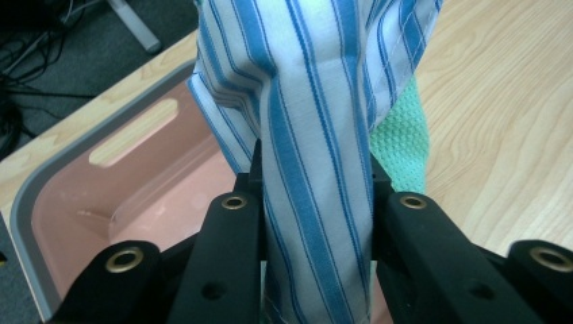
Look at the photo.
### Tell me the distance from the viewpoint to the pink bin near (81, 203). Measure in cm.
Approx. 24.4 centimeters.

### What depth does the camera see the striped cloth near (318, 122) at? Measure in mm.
Approx. 68 millimeters.

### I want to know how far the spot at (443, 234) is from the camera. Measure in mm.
Approx. 65 millimeters.

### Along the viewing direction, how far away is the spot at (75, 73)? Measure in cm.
Approx. 127.6 centimeters.

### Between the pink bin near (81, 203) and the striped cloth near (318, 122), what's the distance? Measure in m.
Approx. 0.255 meters.

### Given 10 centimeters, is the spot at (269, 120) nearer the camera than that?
Yes.

